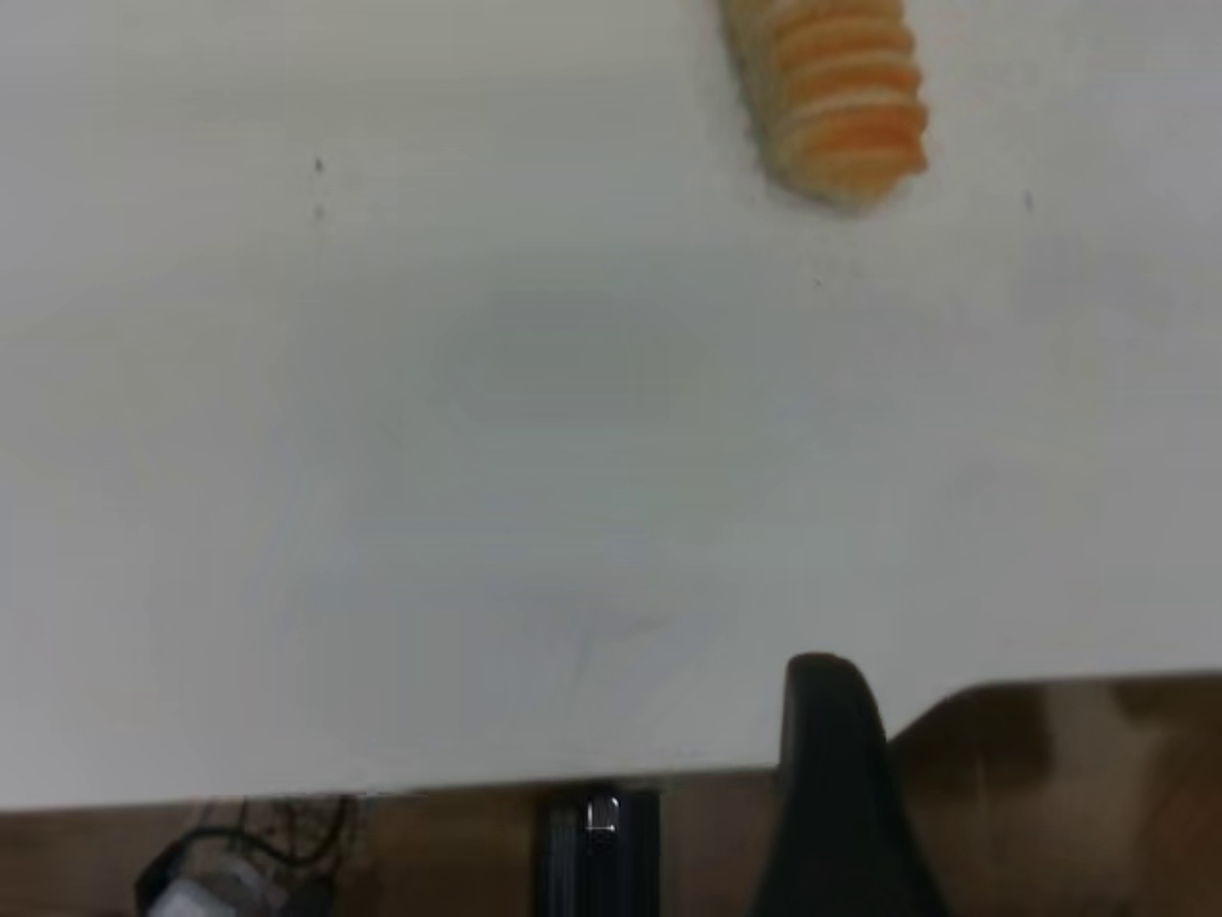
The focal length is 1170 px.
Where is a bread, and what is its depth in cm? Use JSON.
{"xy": [829, 67], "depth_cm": 42.0}
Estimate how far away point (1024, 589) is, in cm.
41.8
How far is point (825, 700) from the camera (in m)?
0.113
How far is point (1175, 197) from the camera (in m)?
0.463
